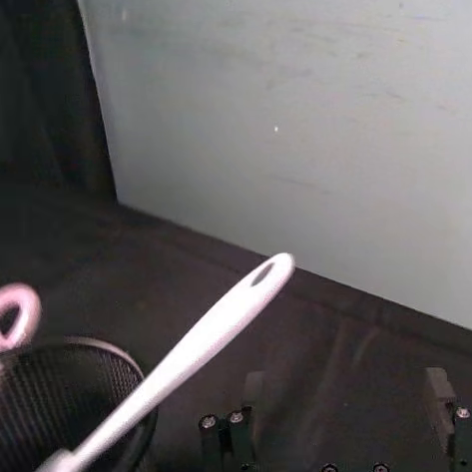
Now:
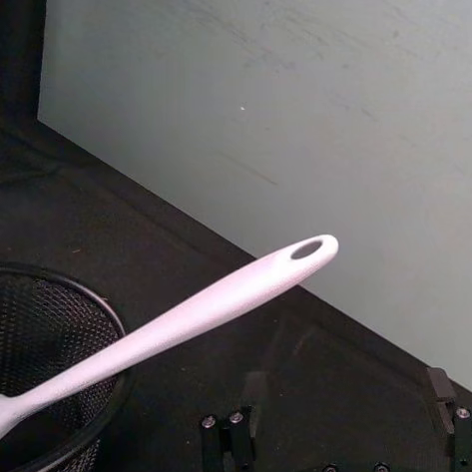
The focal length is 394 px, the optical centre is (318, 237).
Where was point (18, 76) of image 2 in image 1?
[91, 160]
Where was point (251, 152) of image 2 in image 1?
[296, 166]
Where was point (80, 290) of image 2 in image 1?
[106, 347]
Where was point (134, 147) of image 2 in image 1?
[195, 192]
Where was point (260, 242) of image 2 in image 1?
[328, 250]
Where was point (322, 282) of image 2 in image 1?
[398, 275]
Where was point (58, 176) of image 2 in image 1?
[119, 240]
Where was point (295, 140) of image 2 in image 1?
[333, 142]
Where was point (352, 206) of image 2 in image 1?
[406, 191]
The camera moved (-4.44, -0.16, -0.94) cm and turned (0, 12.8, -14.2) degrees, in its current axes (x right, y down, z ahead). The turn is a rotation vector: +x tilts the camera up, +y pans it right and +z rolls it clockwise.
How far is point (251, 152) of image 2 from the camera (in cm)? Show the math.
Match in image 1: (296, 166)
Lens distortion: small
With the camera's turn undone = (296, 166) rotated by (0, -12.8, 14.2) degrees = (225, 149)
Parallax in x = 225 - 251 = -26 px
Pixels from centre = 225 - 318 = -93 px
Depth = (focal length · move right - pixels from centre · move ahead) / parallax = (394 · (-4.44) - (-93) · (-0.94)) / (-26) = (-1749.36 - 87.42) / (-26) = -1836.78 / (-26) = 70.6 cm
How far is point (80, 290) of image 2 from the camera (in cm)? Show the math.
Match in image 1: (106, 347)
Lens distortion: small
With the camera's turn undone = (106, 347) rotated by (0, -12.8, 14.2) degrees = (-51, 289)
Parallax in x = -51 - 80 = -131 px
Pixels from centre = -51 - 318 = -369 px
Depth = (focal length · move right - pixels from centre · move ahead) / parallax = (394 · (-4.44) - (-369) · (-0.94)) / (-131) = (-1749.36 - 346.86) / (-131) = -2096.22 / (-131) = 16.0 cm
